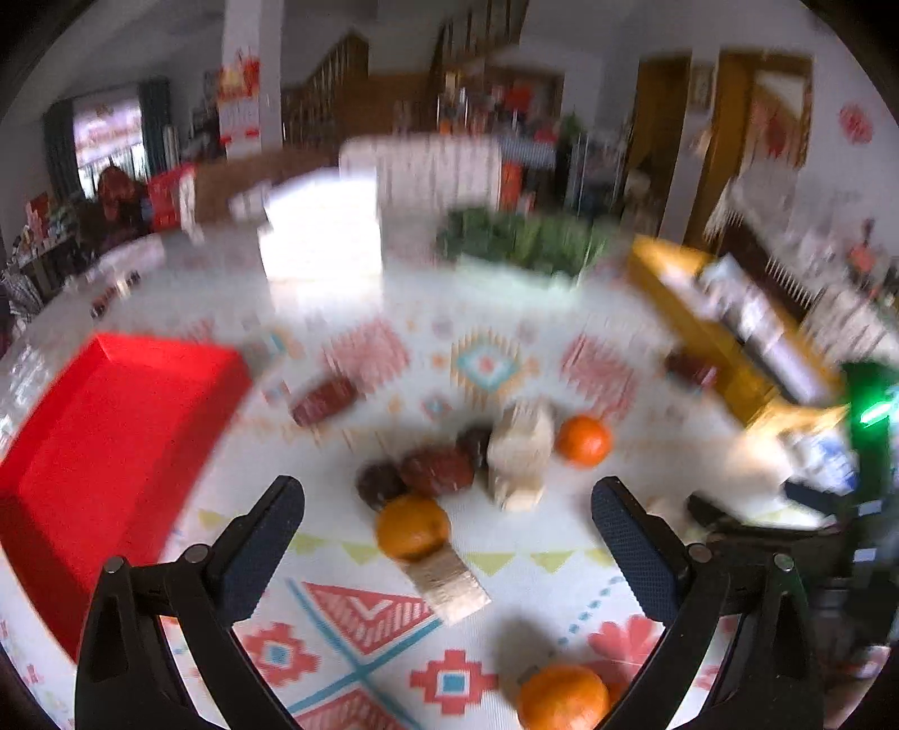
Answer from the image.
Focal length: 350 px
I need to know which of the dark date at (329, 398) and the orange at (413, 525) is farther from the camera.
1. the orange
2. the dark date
2
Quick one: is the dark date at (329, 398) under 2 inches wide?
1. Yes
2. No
1
